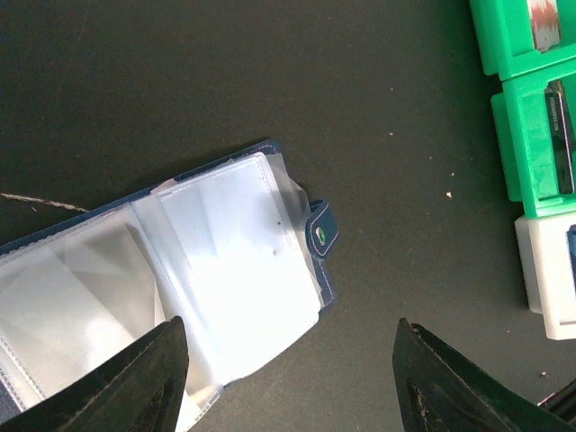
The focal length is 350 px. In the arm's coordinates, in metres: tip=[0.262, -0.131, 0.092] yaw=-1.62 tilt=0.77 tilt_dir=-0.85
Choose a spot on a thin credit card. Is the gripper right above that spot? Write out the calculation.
Thin credit card: pixel (544, 18)
Spot straight below the gripper: (197, 302)
Gap right in the image ≈ 0.332 m
Gap up in the image ≈ 0.241 m
Image right, in the arm's axes = (cos(yaw), sin(yaw)) = (cos(-1.62), sin(-1.62)) = (-0.049, -0.999)
Image up, in the arm's axes = (-sin(yaw), cos(yaw)) = (0.999, -0.049)
Move = gap right * image right + gap up * image up = 0.332 * (-0.049, -0.999) + 0.241 * (0.999, -0.049) = (0.224, -0.343) m
Goal = tip + move = (0.262, -0.131) + (0.224, -0.343) = (0.486, -0.474) m
Length of the move = sqrt(0.224^2 + (-0.343)^2) = 0.410 m
Lined up (within 0.02 m)? 0.410 >= 0.02, so no
